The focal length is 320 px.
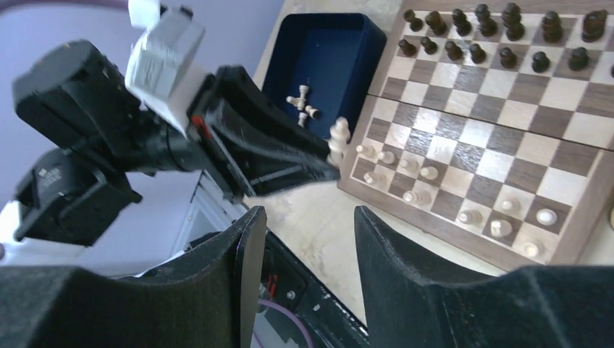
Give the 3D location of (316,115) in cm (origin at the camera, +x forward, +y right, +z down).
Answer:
(53.5, 0.6, -10.8)

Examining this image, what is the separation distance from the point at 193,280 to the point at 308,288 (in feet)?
1.582

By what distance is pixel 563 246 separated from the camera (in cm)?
29.8

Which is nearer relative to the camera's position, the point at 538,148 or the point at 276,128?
the point at 276,128

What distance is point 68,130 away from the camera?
0.243 metres

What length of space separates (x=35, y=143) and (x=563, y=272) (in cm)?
66.6

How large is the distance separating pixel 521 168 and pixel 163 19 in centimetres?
34.7

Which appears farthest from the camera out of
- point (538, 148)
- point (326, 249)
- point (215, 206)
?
point (215, 206)

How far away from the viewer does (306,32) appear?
1.869 feet

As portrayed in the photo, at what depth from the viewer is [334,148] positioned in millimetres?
273

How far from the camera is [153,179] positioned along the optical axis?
67.6 centimetres

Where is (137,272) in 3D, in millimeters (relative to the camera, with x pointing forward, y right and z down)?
(762, -427, 227)

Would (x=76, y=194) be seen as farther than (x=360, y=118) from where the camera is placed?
No

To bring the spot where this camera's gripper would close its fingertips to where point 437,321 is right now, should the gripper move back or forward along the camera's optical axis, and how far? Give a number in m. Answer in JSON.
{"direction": "back", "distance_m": 0.096}

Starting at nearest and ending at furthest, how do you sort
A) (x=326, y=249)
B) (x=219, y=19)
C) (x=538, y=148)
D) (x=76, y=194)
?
(x=76, y=194) → (x=538, y=148) → (x=326, y=249) → (x=219, y=19)

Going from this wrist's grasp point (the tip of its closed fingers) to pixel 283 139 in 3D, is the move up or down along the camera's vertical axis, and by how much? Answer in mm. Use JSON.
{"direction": "up", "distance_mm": 49}

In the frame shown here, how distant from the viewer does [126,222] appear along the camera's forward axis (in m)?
0.681

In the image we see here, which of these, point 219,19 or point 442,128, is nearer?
point 442,128

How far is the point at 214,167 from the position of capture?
0.253 meters

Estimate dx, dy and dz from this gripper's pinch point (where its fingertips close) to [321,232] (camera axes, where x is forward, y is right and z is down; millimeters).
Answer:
(367, 16, 72)

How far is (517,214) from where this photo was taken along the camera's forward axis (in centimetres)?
32.4

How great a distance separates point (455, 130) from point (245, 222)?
1.076 feet

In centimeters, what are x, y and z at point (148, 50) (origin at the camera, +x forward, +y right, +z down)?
(18.0, -9.5, -7.4)

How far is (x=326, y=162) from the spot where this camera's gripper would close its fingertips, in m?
0.131

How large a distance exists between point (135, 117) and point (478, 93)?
355mm

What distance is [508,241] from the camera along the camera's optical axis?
1.075 feet

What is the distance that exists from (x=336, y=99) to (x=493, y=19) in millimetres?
240
